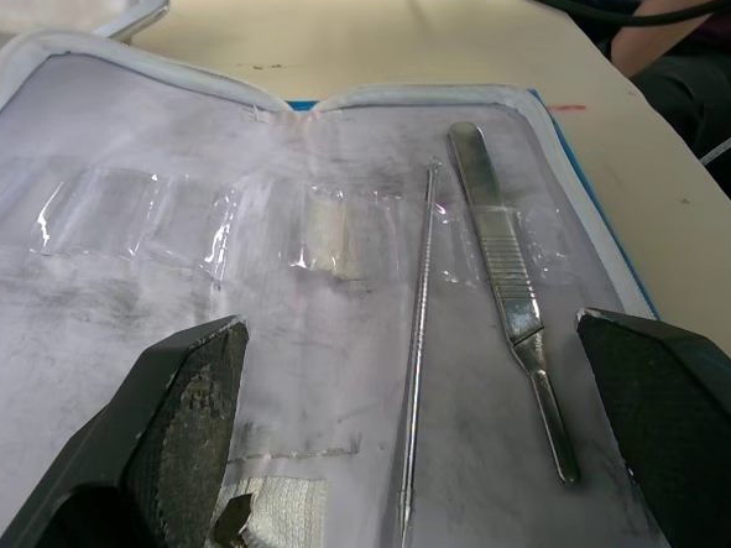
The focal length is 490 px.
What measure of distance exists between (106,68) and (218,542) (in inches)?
6.25

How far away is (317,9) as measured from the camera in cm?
24.3

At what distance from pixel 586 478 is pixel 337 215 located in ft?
0.253

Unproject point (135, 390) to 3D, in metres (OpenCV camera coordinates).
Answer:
(-0.032, 0.016, 0.066)

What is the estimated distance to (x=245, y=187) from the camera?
0.125 meters

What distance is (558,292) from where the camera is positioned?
0.107 meters

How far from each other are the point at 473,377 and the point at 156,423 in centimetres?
5.7

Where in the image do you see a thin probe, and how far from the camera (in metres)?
(416,355), 0.097 metres

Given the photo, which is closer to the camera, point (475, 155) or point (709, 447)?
point (709, 447)

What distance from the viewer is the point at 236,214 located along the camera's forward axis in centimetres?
11.9

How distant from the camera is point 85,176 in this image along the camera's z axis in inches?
4.86

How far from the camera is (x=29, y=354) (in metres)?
0.092

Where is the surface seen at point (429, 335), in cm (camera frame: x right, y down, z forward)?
(1.3, 1.3, 9.9)

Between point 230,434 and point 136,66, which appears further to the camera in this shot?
point 136,66

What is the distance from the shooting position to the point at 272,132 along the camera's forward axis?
0.479 feet

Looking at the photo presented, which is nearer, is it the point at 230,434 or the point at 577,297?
the point at 230,434

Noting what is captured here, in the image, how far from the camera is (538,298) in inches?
4.16

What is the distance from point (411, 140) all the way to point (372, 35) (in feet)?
0.342
